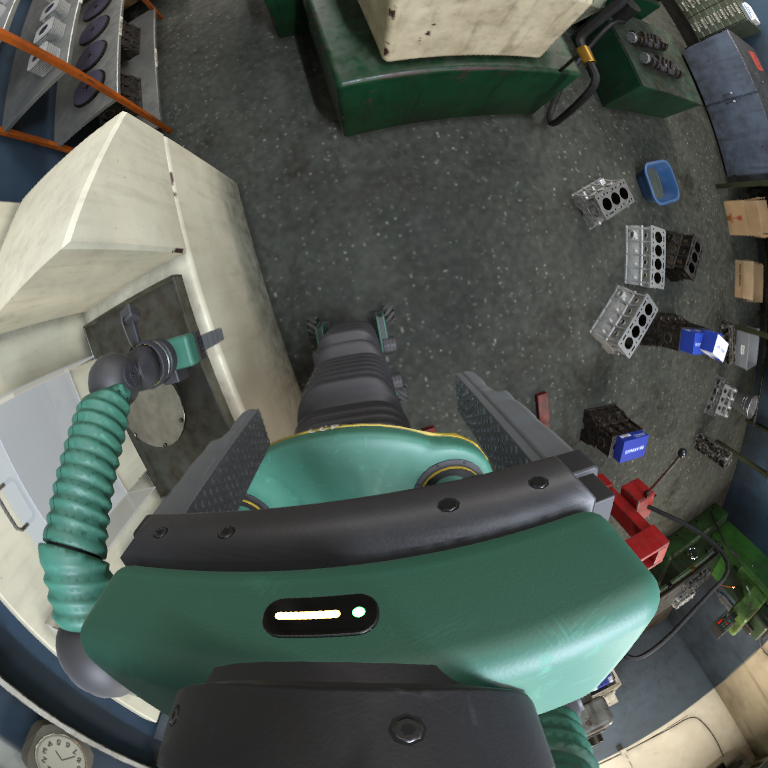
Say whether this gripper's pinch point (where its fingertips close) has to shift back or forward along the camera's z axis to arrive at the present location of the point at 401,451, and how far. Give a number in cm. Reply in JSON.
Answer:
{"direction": "forward", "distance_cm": 35.8}

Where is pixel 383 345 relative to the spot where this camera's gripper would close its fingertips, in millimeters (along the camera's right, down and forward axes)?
(12, -200, 1413)

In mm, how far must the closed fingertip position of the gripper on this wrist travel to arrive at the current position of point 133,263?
986

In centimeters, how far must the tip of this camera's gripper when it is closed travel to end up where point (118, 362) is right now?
31.8

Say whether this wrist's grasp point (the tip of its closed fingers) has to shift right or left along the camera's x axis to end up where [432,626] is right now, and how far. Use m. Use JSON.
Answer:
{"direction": "right", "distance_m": 0.021}

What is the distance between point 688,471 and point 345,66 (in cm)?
438.8

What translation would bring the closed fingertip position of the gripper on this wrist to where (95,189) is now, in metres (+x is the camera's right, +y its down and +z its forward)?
(-0.655, -0.466, 0.289)

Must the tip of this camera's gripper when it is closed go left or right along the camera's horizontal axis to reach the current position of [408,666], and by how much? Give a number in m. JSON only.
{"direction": "right", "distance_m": 0.017}

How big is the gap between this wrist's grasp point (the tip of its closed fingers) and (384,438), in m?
0.363

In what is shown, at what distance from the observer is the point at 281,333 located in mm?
1825

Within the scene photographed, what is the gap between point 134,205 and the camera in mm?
634

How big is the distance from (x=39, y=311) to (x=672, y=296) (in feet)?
11.678

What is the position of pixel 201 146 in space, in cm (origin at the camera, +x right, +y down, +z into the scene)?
(-108.5, -141.2, 142.6)

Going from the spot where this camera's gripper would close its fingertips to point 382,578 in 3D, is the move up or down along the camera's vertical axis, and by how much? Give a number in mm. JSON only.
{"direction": "down", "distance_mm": 17}

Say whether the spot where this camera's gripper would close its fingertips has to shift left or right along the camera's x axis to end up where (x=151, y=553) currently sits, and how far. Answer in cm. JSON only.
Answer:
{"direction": "left", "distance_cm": 4.1}

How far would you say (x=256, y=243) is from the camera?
165.6cm

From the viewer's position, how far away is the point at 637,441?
170.5 cm

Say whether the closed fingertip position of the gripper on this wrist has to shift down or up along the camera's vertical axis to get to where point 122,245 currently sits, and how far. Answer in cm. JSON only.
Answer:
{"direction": "up", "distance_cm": 35.3}

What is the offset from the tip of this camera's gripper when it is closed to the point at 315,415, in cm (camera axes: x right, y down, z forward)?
(-17.0, 7.0, 69.9)

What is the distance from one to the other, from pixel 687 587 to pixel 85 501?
466.1 centimetres
